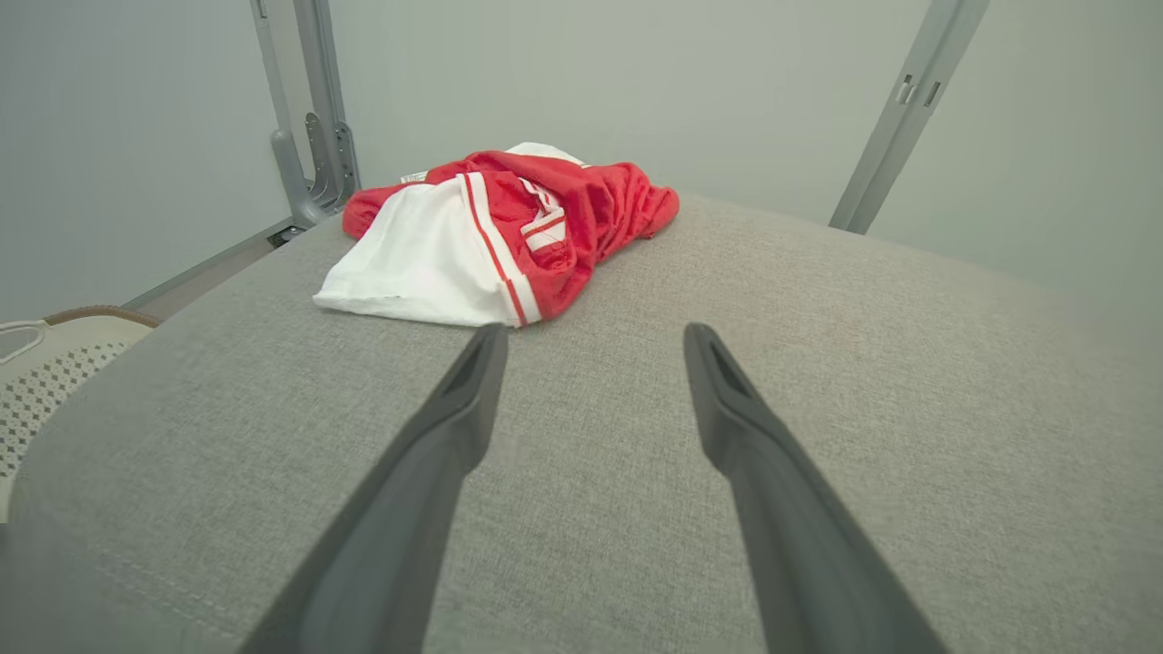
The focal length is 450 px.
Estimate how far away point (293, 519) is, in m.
0.168
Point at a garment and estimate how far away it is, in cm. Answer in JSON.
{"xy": [486, 239], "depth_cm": 28.5}
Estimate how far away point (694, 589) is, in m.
0.169
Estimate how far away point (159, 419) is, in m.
0.192
